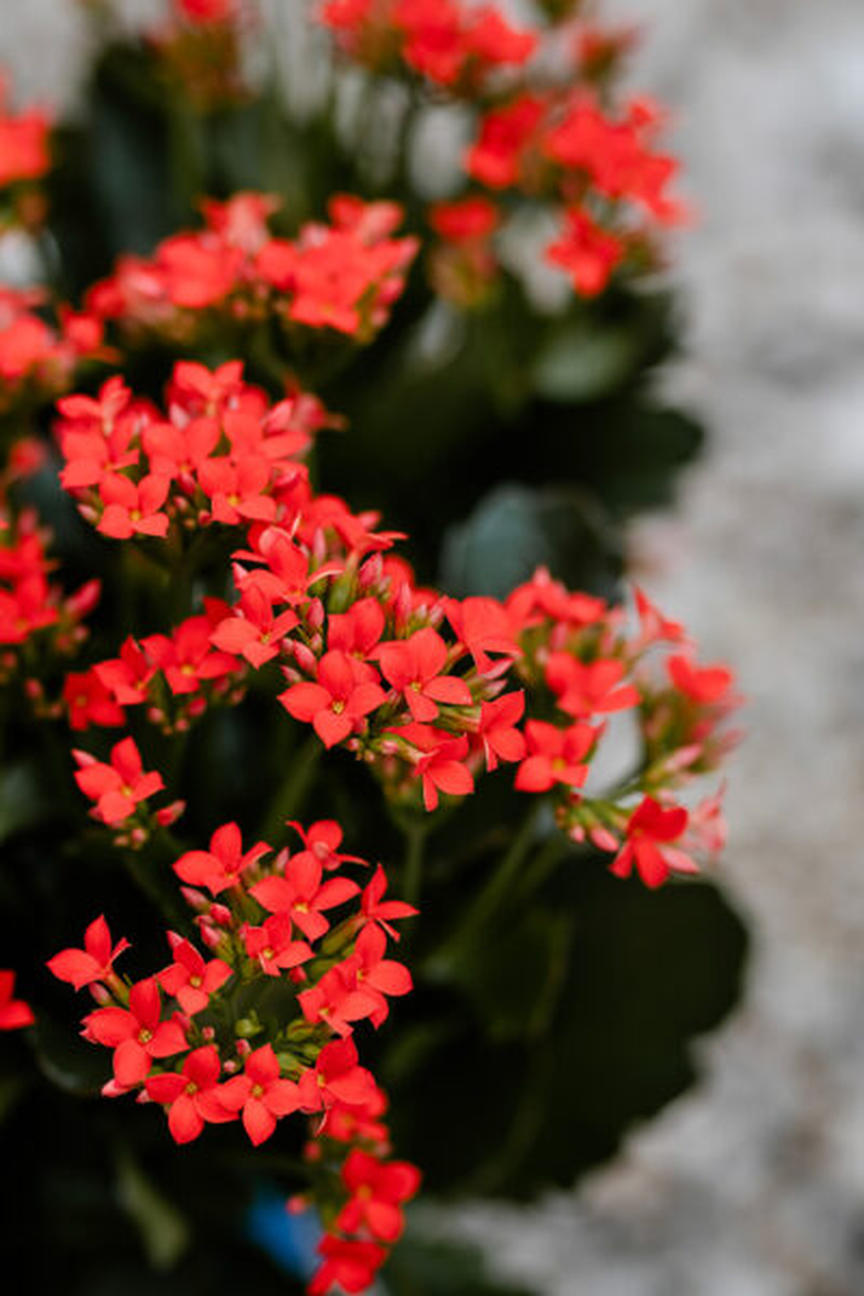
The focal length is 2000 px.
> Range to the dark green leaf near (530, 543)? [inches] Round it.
I'd say 13 inches.
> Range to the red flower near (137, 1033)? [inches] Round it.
I'd say 10 inches.
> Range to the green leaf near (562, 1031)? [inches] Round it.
I'd say 13 inches.
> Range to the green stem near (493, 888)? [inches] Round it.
I'd say 12 inches.
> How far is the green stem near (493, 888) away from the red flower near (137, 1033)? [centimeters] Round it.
7 centimeters or so.
